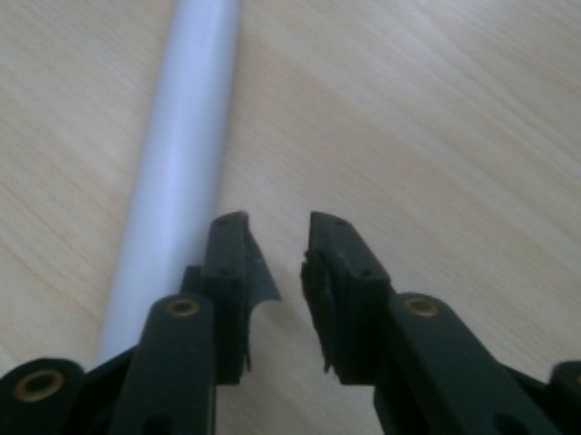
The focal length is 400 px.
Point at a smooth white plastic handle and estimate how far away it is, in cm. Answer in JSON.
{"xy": [180, 158], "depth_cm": 12.6}
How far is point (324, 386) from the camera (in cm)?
12.2
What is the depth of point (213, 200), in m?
0.131
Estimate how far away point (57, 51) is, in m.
0.149
